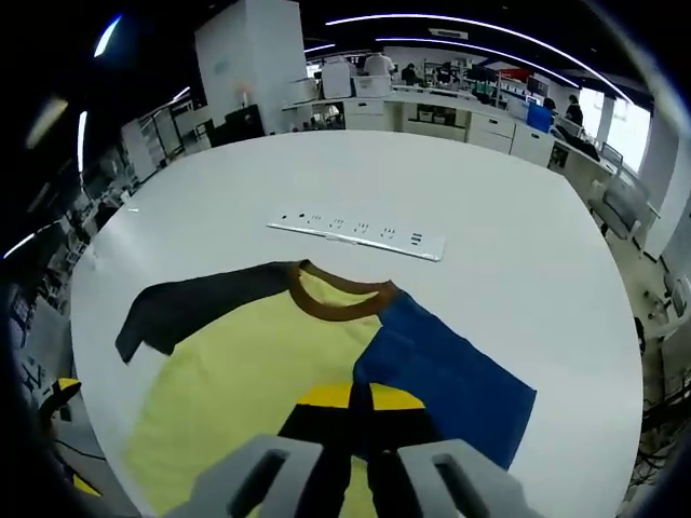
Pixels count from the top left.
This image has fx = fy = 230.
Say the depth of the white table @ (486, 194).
40.3 cm.

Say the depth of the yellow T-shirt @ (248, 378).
20.7 cm.

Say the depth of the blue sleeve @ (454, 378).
19.0 cm.

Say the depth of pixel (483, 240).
31.7 cm.

